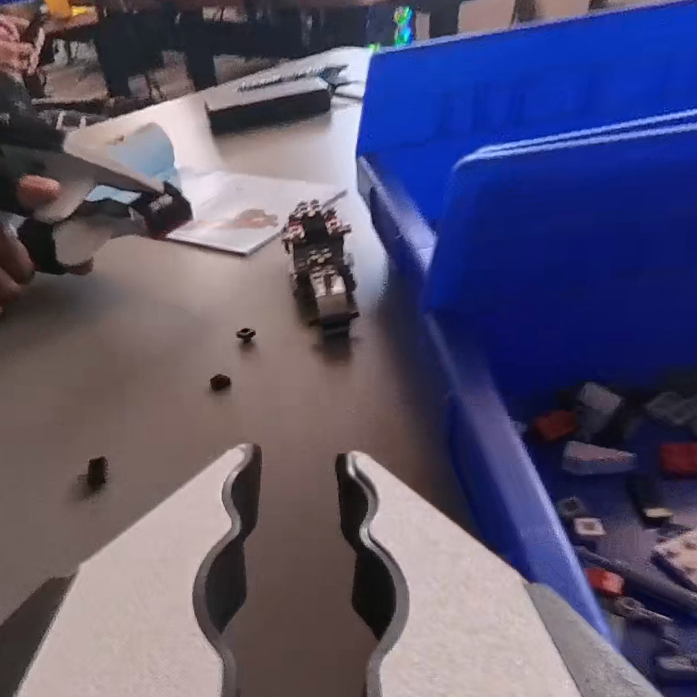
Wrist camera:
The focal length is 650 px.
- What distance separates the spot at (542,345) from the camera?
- 29.0 centimetres
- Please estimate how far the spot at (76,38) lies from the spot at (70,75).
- 206.5 centimetres
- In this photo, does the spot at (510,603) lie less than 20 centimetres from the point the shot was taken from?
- Yes
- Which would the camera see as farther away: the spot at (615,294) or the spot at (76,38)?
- The spot at (76,38)
